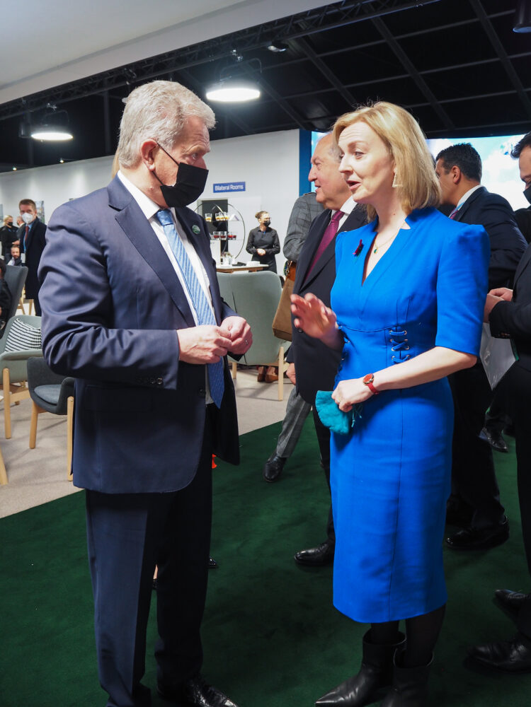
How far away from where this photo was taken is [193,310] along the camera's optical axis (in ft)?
4.85

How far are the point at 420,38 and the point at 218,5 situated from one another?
3.34m

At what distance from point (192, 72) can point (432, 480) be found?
12729 millimetres

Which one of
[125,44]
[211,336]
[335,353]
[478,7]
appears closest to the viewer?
[211,336]

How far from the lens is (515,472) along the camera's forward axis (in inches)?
149

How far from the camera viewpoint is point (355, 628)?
216cm

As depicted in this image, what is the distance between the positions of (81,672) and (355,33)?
10.1 metres

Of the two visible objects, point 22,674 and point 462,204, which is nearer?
point 22,674

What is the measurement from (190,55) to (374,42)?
322 cm

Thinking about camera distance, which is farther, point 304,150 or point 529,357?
point 304,150

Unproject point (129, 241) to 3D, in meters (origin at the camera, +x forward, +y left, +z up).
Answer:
(1.36, 0.31, 0.26)

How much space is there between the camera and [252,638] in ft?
6.88

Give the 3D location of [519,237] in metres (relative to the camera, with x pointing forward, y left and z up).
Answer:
(2.63, -1.13, 0.51)

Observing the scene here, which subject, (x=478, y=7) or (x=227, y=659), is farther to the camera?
(x=478, y=7)

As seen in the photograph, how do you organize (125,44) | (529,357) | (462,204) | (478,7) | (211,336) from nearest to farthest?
(211,336)
(529,357)
(462,204)
(478,7)
(125,44)

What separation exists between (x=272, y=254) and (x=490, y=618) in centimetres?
837

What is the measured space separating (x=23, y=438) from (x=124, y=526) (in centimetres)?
321

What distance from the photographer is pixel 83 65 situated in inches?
409

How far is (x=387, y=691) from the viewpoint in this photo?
5.76ft

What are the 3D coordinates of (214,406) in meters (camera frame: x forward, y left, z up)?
(1.66, 0.14, -0.15)

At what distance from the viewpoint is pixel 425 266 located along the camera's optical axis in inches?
55.1

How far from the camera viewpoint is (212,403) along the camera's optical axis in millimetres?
1632

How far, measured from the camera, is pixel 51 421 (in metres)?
4.82
